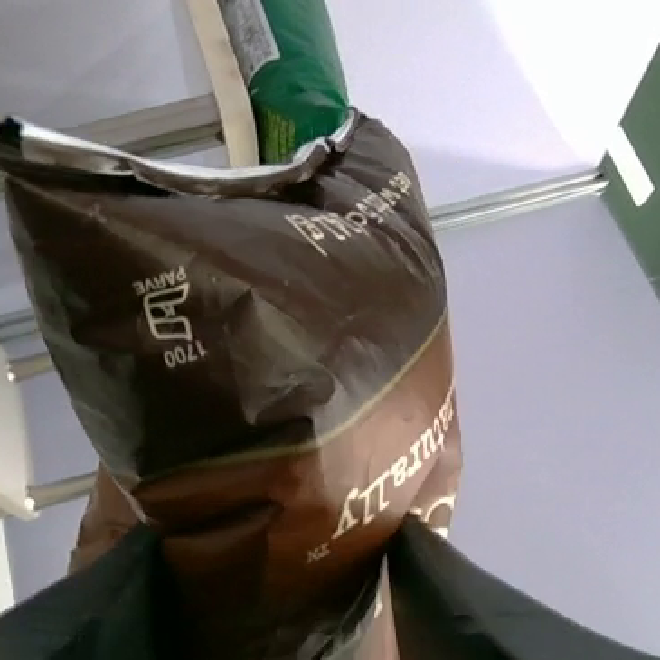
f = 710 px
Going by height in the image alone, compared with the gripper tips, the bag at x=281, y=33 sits higher.
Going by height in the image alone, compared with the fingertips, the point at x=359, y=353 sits higher.
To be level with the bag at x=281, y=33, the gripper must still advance 0.290 m.
